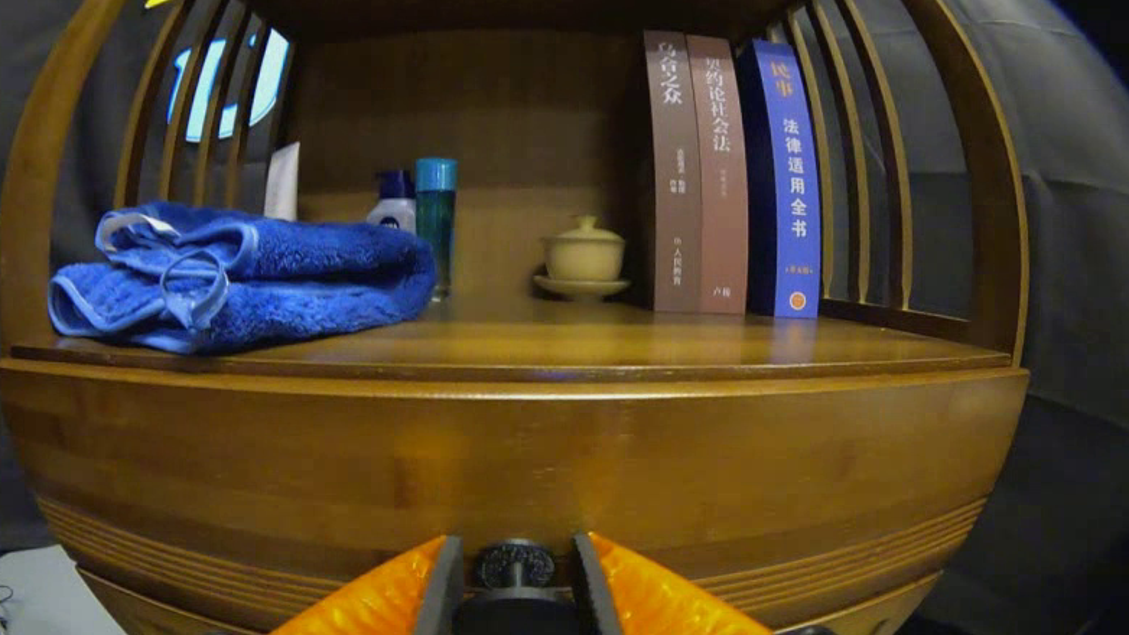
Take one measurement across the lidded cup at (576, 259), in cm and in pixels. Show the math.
Physical size ~ 6.5 cm
Endpoints: (545, 259), (622, 259)
Size in pixels = 622 - 545 = 77 px
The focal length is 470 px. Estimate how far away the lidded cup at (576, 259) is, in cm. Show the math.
Depth = focal length * physical size / size in pixels = 470 * 6.5 / 77 = 39.7 cm
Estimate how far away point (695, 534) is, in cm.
13.4
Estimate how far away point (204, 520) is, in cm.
12.9
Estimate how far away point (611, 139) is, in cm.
44.3
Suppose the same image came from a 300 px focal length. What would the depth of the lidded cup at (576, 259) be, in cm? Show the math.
Depth = focal length * physical size / size in pixels = 300 * 6.5 / 77 = 25.3 cm
